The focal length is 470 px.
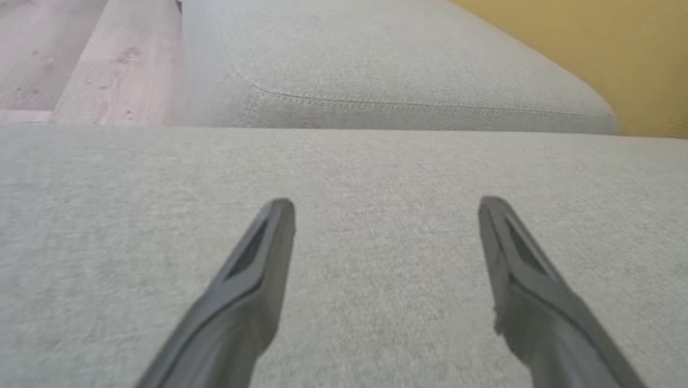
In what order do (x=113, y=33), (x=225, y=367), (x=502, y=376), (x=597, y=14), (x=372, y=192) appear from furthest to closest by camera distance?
(x=113, y=33)
(x=597, y=14)
(x=372, y=192)
(x=502, y=376)
(x=225, y=367)

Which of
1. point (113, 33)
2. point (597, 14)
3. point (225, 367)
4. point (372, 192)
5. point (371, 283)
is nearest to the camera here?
point (225, 367)

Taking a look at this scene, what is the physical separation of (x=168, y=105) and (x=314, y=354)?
1.082 meters

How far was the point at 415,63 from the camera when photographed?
0.554 meters

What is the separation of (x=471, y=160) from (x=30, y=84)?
1.139 metres

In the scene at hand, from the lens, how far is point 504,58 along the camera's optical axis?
0.631 meters

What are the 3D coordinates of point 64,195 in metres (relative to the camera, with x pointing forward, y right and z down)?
(0.212, -0.121, 0.001)

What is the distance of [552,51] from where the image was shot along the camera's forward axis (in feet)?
2.682

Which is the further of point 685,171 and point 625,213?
point 685,171

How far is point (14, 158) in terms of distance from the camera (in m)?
0.237

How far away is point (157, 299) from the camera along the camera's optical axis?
167mm

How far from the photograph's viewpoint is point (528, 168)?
307 millimetres

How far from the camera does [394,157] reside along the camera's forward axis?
29.5cm

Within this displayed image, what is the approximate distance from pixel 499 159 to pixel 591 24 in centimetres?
57.7

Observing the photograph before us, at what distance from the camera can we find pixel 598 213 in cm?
26.2

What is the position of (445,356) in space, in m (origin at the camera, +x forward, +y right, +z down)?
(0.162, 0.035, 0.056)

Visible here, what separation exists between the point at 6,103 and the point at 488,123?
99.3 centimetres

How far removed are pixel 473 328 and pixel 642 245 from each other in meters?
0.131

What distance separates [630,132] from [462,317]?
64.5 centimetres

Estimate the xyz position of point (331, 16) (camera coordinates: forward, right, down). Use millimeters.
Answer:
(629, -16, -239)

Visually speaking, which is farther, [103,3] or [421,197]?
[103,3]

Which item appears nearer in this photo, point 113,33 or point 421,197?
point 421,197

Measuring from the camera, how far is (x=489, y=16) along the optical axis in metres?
0.994
